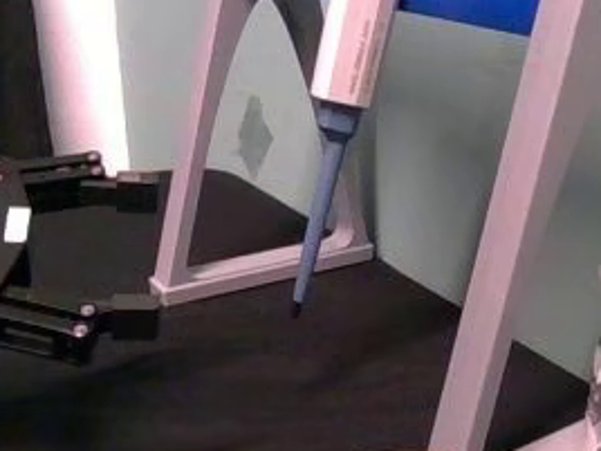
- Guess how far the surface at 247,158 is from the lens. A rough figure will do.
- Roughly 84 centimeters
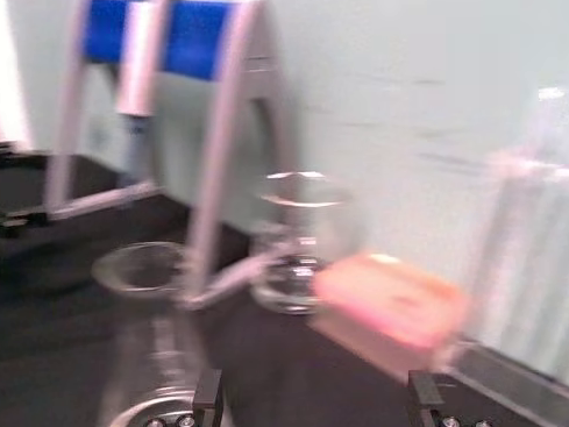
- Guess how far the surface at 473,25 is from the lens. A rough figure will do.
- Roughly 36 centimeters
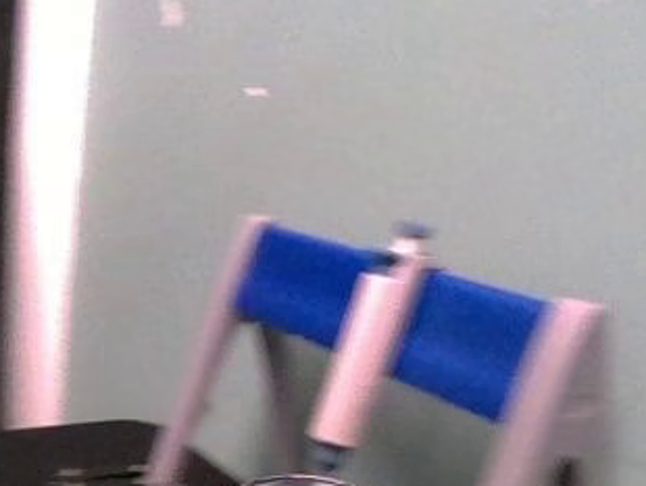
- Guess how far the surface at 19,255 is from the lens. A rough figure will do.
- Roughly 106 centimeters
